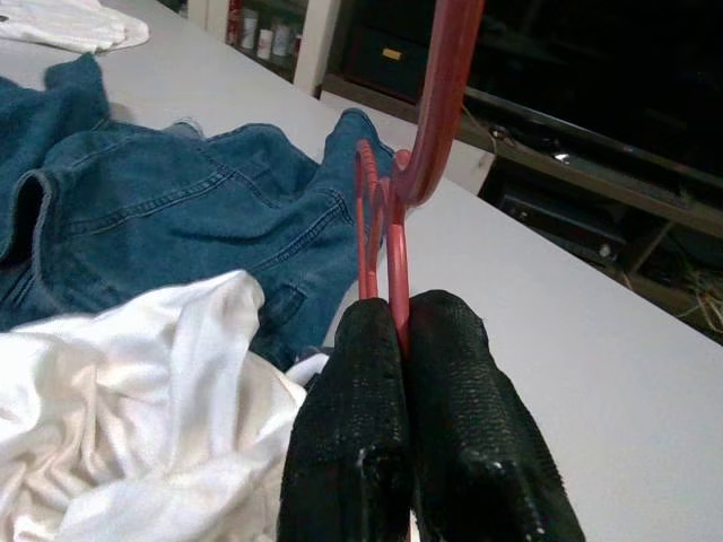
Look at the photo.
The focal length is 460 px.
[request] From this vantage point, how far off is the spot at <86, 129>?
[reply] 383 mm
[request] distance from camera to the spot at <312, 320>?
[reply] 300 mm
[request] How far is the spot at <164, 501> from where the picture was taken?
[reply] 142 mm
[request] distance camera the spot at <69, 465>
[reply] 152 mm
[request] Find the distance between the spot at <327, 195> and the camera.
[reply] 386 mm
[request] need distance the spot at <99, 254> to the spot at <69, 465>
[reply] 175 mm
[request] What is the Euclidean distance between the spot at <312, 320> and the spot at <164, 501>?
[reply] 165 mm
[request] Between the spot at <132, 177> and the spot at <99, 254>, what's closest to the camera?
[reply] the spot at <99, 254>
